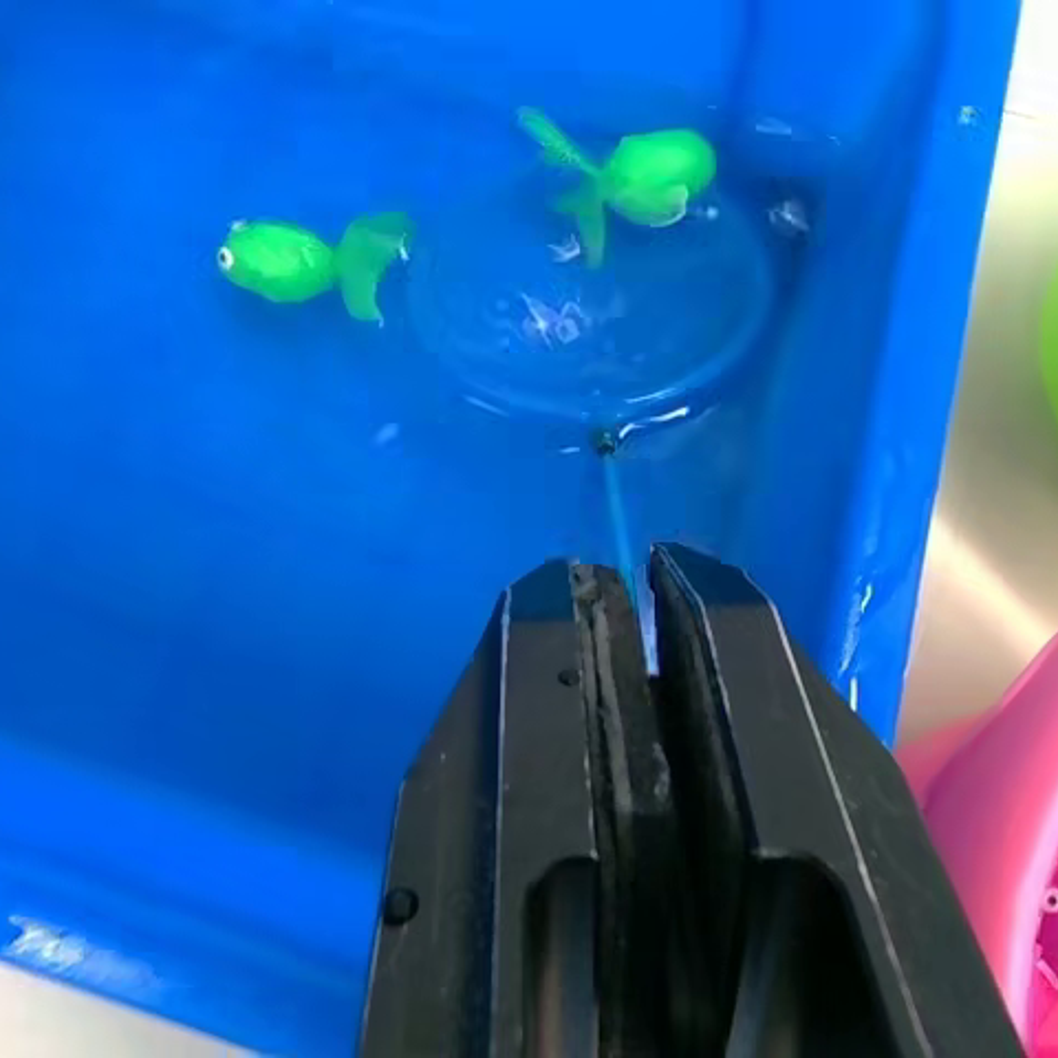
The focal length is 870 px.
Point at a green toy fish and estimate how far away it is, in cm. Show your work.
Pixel: (283, 263)
Endpoints: (231, 233), (386, 268)
Size in the image = sqrt((386 - 231)**2 + (268 - 233)**2) = 159 px
Physical size ~ 3.0 cm
Distance = focal length * physical size / size in the image = 870 * 3.0 / 159 = 16.4 cm
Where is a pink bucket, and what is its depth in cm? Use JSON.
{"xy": [1048, 759], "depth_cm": 9.4}
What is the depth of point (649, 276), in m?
0.179
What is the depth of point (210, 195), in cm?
18.8
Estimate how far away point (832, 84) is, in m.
0.167
